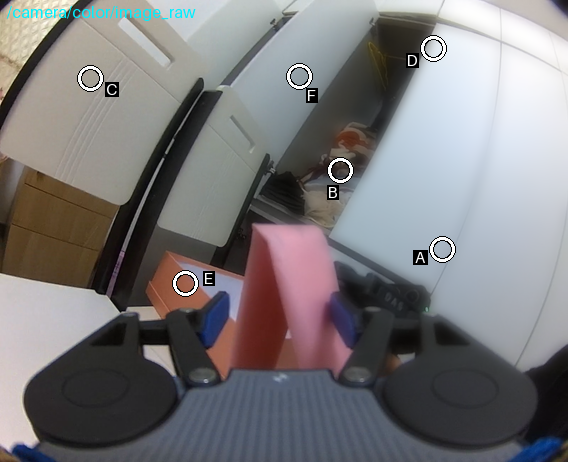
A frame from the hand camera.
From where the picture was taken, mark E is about 18 inches away.
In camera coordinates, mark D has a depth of 31 inches.
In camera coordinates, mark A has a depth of 25 inches.
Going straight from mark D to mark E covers 51 inches.
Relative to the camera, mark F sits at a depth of 33 inches.
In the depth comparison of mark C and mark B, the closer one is mark C.
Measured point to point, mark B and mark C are 36 inches apart.
